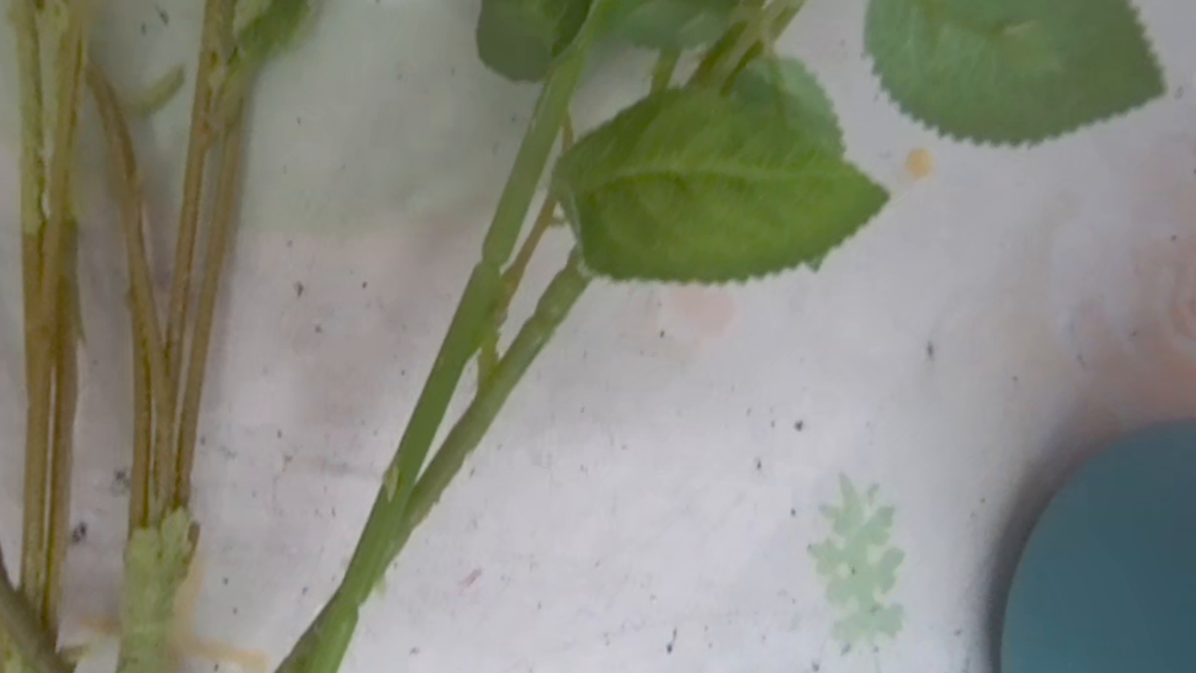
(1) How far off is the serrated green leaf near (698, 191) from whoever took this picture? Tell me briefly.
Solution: Maybe 134 millimetres.
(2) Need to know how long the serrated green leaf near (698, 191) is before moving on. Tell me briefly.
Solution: It's 49 millimetres long.
